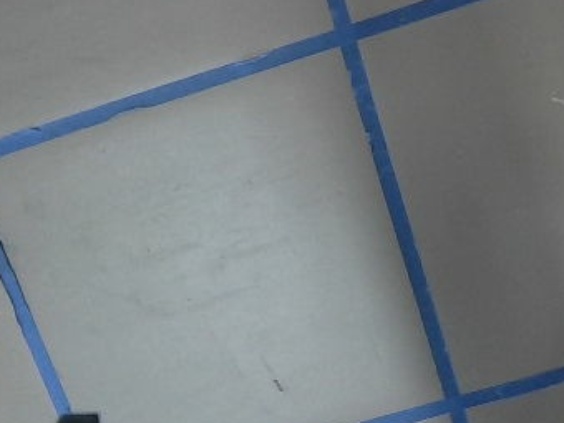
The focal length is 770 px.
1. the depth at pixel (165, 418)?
18.9 in
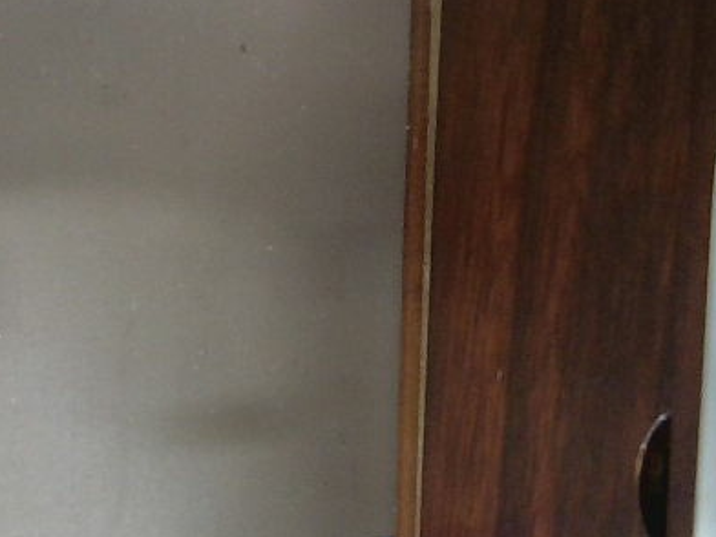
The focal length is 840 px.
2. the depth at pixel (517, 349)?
8.4 in
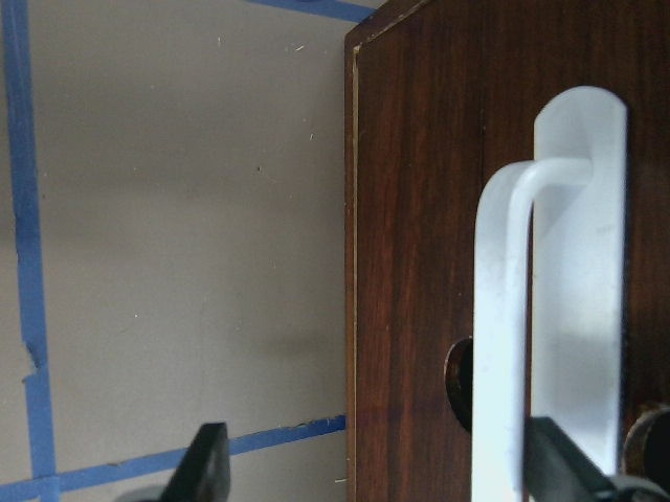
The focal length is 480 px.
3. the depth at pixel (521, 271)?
5.0 in
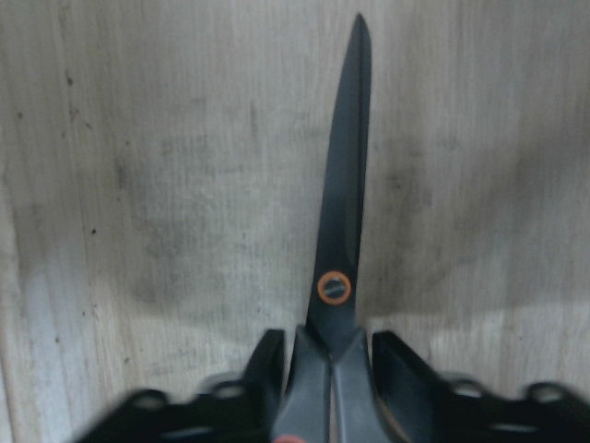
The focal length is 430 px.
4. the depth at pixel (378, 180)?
5.8 in
